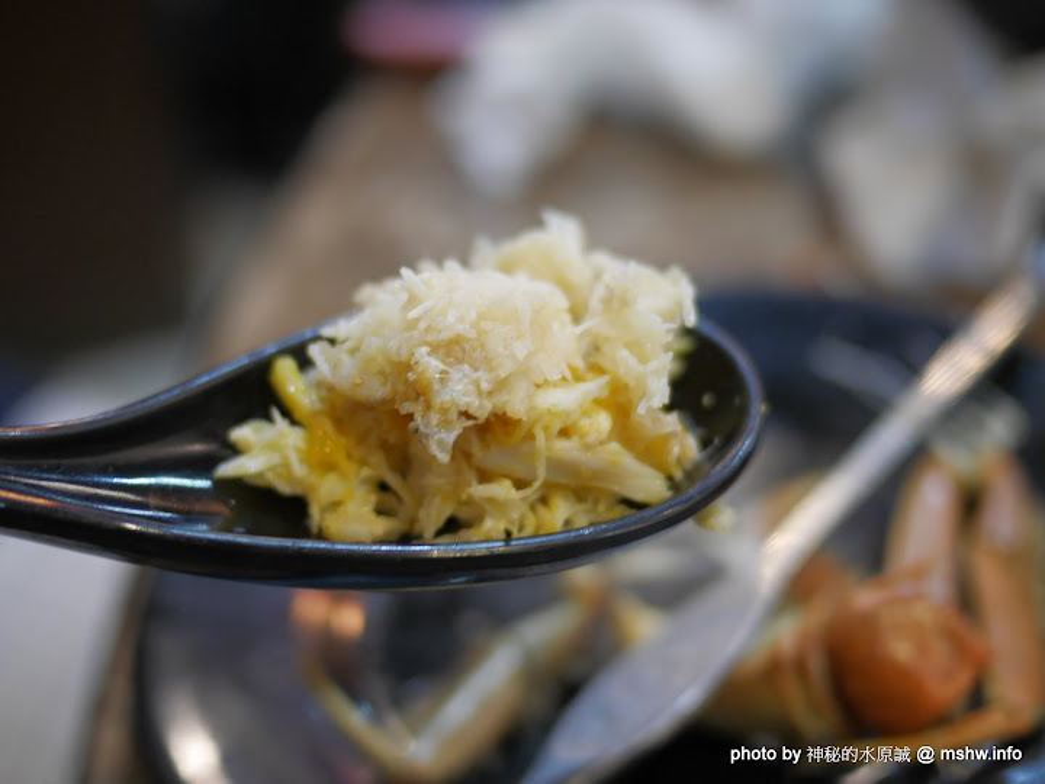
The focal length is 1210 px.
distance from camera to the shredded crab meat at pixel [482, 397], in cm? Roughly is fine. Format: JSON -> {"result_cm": 13}
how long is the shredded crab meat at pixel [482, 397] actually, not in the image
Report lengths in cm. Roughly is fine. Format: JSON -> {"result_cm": 6}
